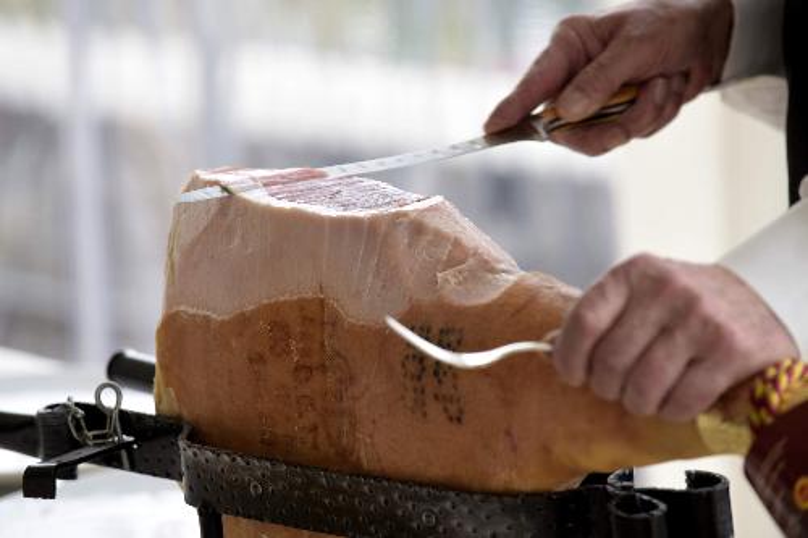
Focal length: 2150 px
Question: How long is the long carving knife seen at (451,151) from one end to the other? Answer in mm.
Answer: 363 mm

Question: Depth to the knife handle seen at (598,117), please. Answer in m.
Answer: 1.728 m

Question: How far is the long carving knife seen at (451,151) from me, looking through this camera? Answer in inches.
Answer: 60.9 in

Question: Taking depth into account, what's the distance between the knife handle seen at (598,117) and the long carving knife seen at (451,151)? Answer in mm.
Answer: 221 mm

